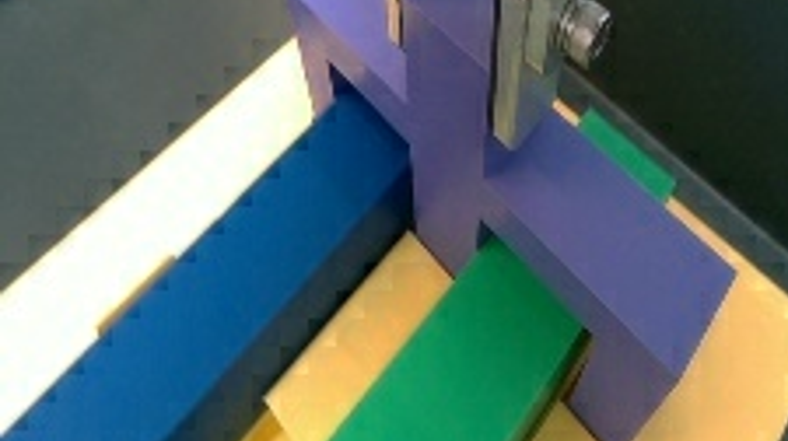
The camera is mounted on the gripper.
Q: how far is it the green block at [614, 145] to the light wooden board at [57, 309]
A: about 8.3 inches
